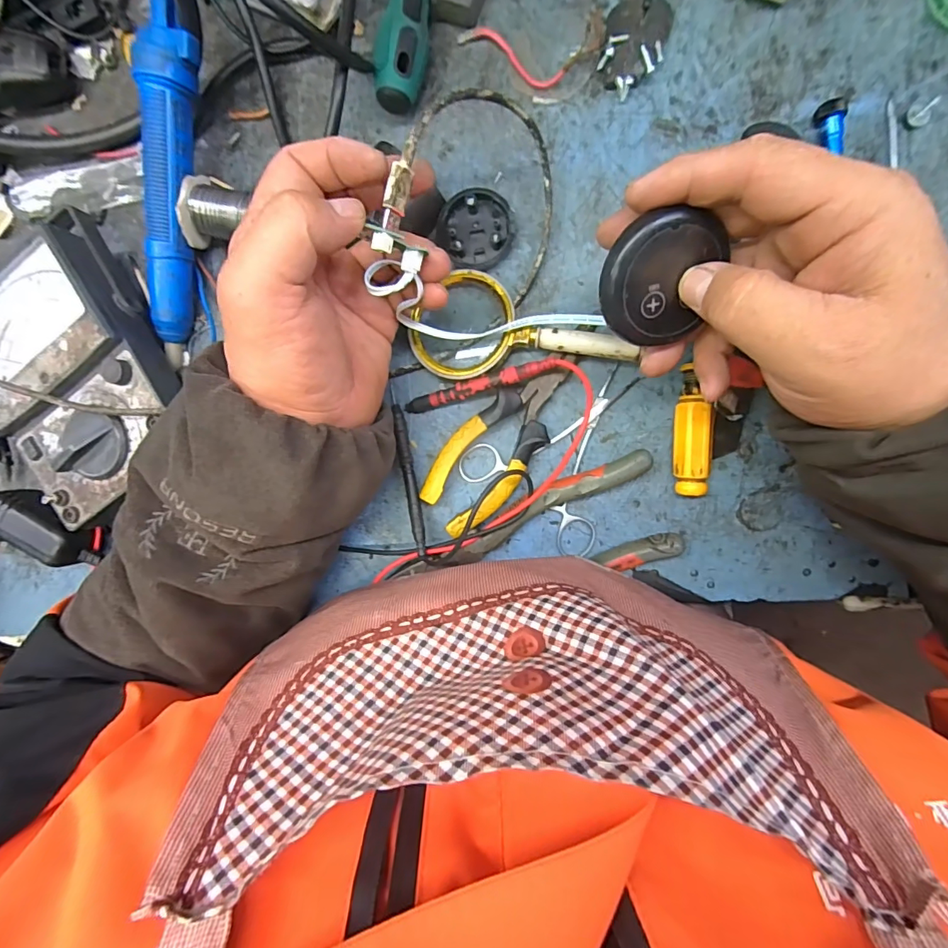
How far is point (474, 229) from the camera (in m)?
0.30
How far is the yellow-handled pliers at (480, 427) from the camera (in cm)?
30.7
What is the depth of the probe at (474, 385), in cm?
30.1
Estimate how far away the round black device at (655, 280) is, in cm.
21.0
